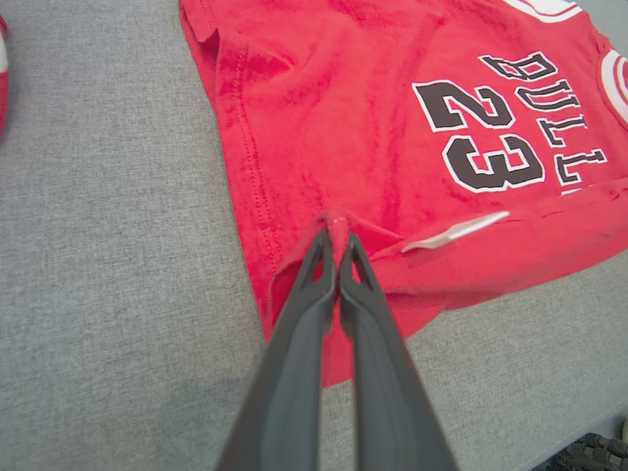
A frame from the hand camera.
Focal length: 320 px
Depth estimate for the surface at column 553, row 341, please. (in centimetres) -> 19.2
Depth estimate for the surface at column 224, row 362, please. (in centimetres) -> 14.4
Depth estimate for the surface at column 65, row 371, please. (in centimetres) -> 12.9
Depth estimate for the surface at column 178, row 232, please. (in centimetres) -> 15.5
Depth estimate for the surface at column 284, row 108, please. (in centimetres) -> 17.7
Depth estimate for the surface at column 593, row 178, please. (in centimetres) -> 23.0
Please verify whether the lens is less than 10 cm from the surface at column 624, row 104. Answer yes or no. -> no
